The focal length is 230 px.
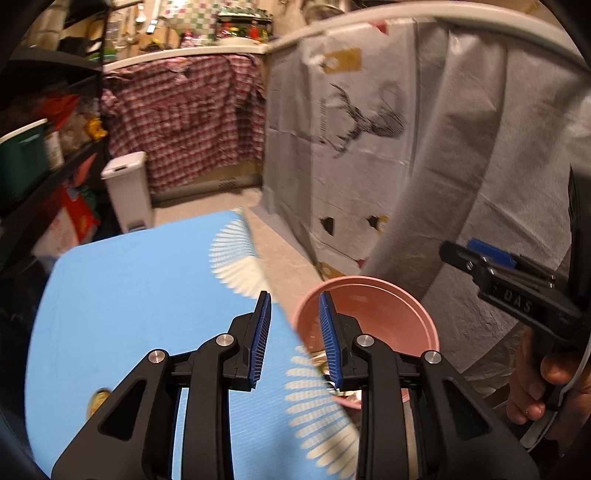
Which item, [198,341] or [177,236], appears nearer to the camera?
[198,341]

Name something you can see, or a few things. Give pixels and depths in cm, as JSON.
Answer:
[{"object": "smooth blue counter", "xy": [129, 295], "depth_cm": 27.8}]

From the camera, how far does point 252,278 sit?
33.9 cm

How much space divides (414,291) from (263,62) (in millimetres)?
1152

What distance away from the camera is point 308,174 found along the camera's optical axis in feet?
2.237

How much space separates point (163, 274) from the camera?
1.064 ft

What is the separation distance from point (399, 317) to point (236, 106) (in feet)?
3.552

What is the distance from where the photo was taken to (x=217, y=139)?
1.004 meters

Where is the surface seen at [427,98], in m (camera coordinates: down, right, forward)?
(-0.255, 0.236, 0.297)

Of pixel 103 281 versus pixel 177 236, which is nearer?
pixel 103 281

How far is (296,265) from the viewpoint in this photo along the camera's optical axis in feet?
2.710

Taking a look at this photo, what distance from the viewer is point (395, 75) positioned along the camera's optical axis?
1.037 feet

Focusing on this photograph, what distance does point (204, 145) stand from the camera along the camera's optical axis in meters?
0.992

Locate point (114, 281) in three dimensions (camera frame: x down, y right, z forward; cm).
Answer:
(7.0, -31.0, 29.3)

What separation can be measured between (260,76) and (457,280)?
1128 mm

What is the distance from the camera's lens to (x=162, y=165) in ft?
3.049

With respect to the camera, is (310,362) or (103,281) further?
(103,281)

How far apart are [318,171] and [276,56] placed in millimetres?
665
